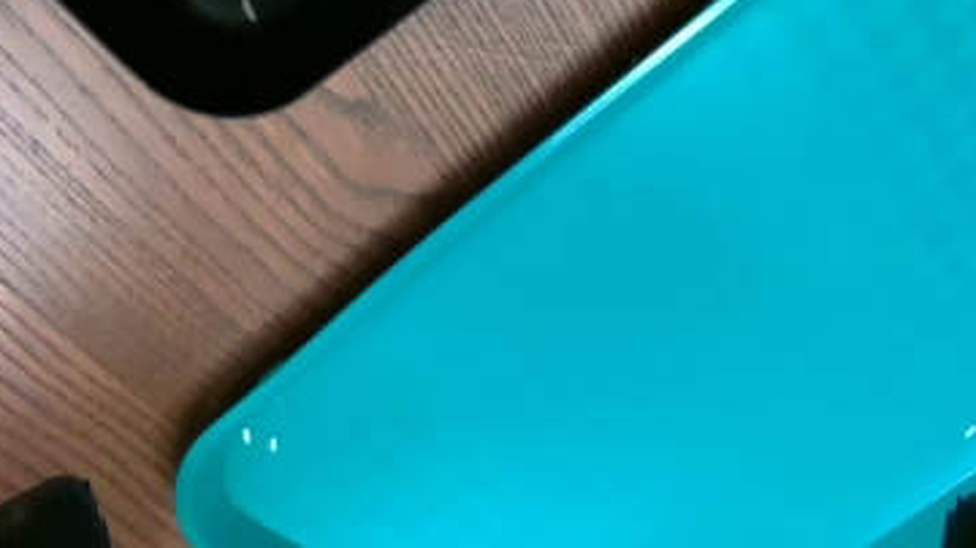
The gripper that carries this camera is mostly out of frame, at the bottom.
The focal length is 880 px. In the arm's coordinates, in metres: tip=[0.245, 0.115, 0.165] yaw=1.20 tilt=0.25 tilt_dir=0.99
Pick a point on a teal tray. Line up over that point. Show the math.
Teal tray: pixel (952, 196)
Going straight down, the gripper lands at: (372, 34)
Error right in the picture ≈ 0.204 m
Error up in the picture ≈ -0.072 m
Picture right, in the arm's axes = (cos(yaw), sin(yaw)) = (cos(1.20), sin(1.20)) = (0.362, 0.932)
Picture up, in the arm's axes = (-sin(yaw), cos(yaw)) = (-0.932, 0.362)
Move = error right × picture right + error up × picture up = 0.204 × (0.362, 0.932) + (-0.072) × (-0.932, 0.362) = (0.141, 0.164) m
New position = tip + move = (0.245, 0.115) + (0.141, 0.164) = (0.386, 0.279) m
Length of the move = √(0.141² + 0.164²) = 0.216 m
Already lined up (within 0.02 m)? 0.216 ≥ 0.02, so no
